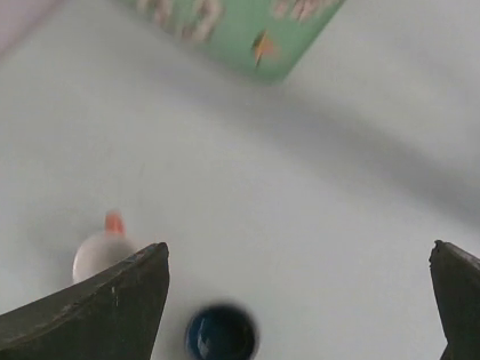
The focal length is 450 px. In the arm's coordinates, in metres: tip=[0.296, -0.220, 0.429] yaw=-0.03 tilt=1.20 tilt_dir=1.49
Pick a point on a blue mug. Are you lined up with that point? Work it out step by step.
Blue mug: pixel (221, 333)
Going straight down, the gripper lands at: (262, 319)
Gap right in the picture ≈ -0.050 m
Gap up in the picture ≈ -0.015 m
Picture right, in the arm's axes = (cos(yaw), sin(yaw)) = (cos(-0.03), sin(-0.03)) = (1.000, -0.030)
Picture up, in the arm's axes = (-sin(yaw), cos(yaw)) = (0.030, 1.000)
Move = gap right × picture right + gap up × picture up = -0.050 × (1.000, -0.030) + (-0.015) × (0.030, 1.000) = (-0.050, -0.013) m
Goal = tip + move = (0.296, -0.220) + (-0.050, -0.013) = (0.246, -0.233) m
Length of the move = √((-0.050)² + (-0.013)²) = 0.052 m
Lined up (within 0.02 m)? 0.052 ≥ 0.02, so no
